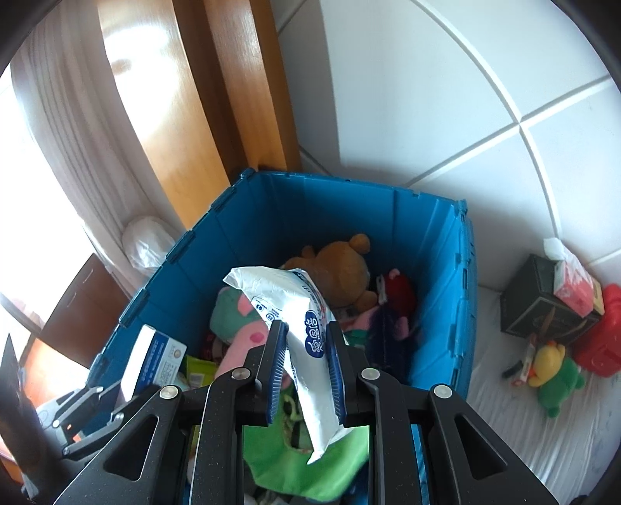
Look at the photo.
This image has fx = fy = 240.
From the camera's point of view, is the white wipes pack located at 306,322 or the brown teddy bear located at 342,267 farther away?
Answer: the brown teddy bear
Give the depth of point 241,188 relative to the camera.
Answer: 415 mm
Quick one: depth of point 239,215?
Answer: 425 mm
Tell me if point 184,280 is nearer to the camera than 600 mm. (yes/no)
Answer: yes
